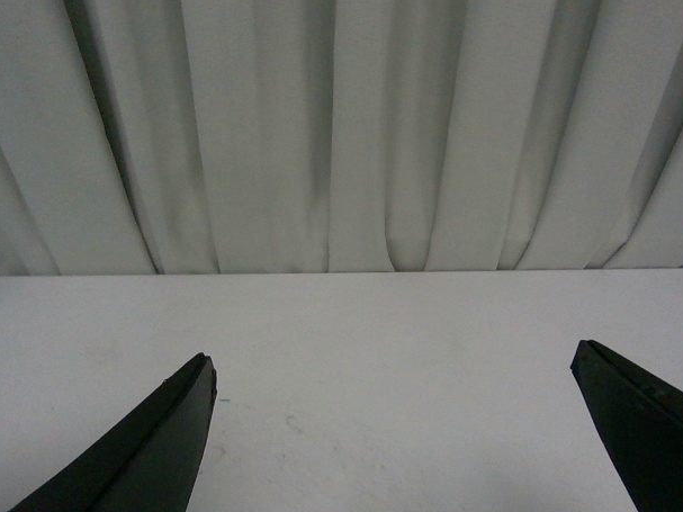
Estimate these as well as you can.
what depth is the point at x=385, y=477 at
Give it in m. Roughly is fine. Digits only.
0.35
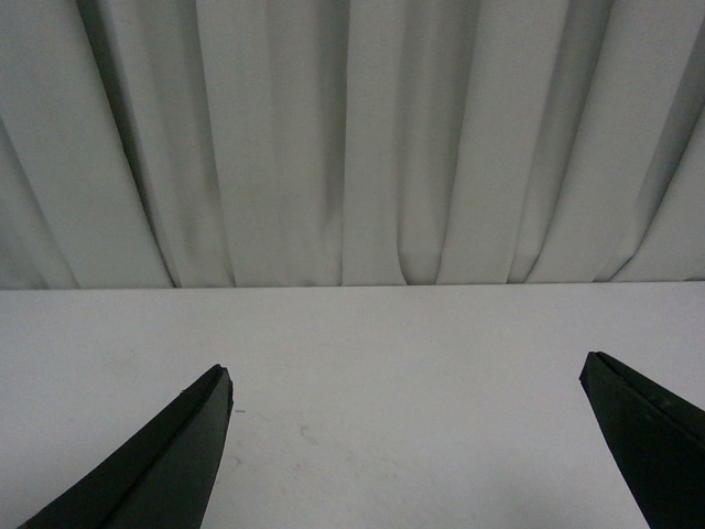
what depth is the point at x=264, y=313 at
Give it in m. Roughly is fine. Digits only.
0.55
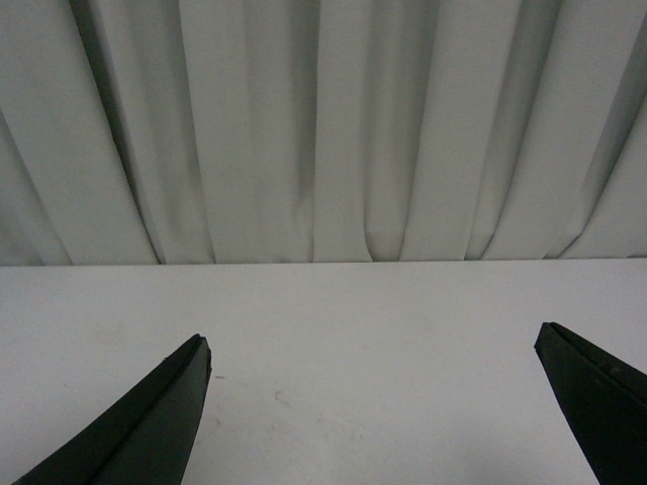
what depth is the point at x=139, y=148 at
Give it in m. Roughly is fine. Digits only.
0.48
